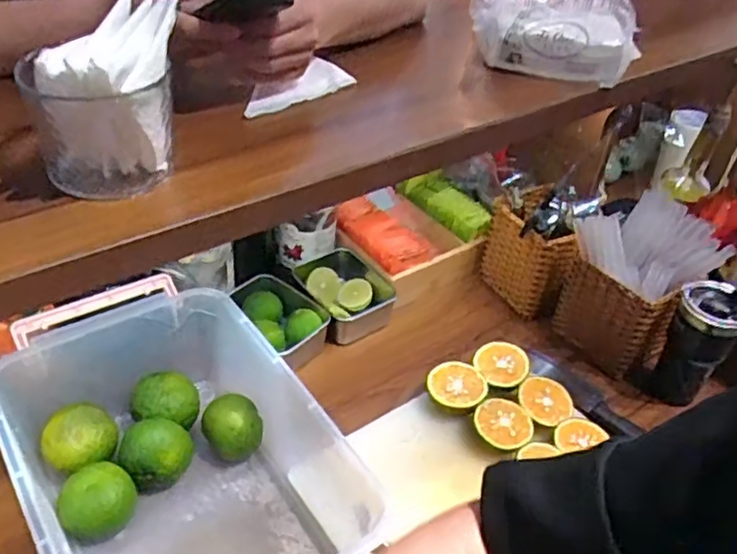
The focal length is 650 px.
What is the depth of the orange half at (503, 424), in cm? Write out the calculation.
Endpoints: (473, 425), (533, 425)
Physical span ≈ 7.0 cm
Span in the image = 533 − 473 = 60 px
Depth = focal length × physical span ÷ span in the image = 650 × 7.0 ÷ 60 = 75.8 cm
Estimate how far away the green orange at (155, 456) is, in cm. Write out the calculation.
Endpoints: (116, 453), (194, 453)
Physical span ≈ 8.2 cm
Span in the image = 194 − 116 = 78 px
Depth = focal length × physical span ÷ span in the image = 650 × 8.2 ÷ 78 = 68.3 cm
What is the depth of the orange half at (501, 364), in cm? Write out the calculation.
Endpoints: (472, 364), (530, 364)
Physical span ≈ 7.4 cm
Span in the image = 530 − 472 = 58 px
Depth = focal length × physical span ÷ span in the image = 650 × 7.4 ÷ 58 = 82.9 cm
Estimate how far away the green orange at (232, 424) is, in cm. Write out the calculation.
Endpoints: (232, 392), (232, 463)
Physical span ≈ 7.9 cm
Span in the image = 463 − 392 = 71 px
Depth = focal length × physical span ÷ span in the image = 650 × 7.9 ÷ 71 = 72.3 cm
